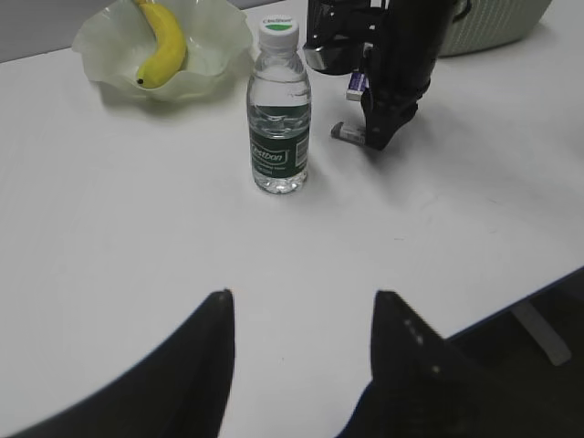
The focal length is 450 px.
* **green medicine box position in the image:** Green medicine box not found.
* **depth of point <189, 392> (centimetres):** 7.8
